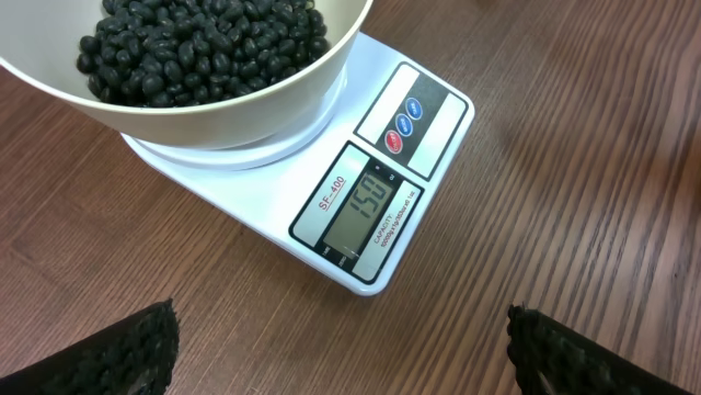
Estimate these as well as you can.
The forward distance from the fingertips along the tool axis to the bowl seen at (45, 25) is 11.6 cm.
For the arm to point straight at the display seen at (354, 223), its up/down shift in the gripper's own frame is 3.1 cm down.
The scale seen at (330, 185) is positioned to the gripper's left.
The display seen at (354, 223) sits 11.2 cm from the gripper's fingertips.
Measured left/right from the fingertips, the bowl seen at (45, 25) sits 14.5 cm left.
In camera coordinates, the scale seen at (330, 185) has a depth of 20.8 cm.
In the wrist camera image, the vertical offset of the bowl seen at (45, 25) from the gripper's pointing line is 7.2 cm up.
